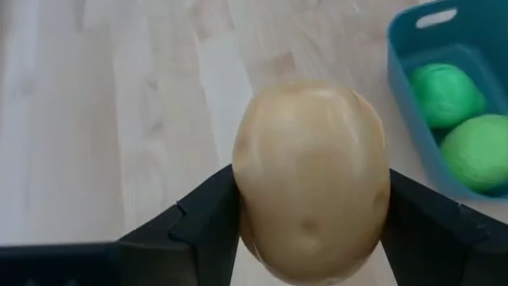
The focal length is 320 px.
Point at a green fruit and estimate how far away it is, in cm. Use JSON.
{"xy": [484, 146], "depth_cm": 21.8}
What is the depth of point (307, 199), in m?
0.079
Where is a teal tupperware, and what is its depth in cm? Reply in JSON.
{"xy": [469, 42], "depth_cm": 28.0}
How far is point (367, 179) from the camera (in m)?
0.080
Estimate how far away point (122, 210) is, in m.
0.286
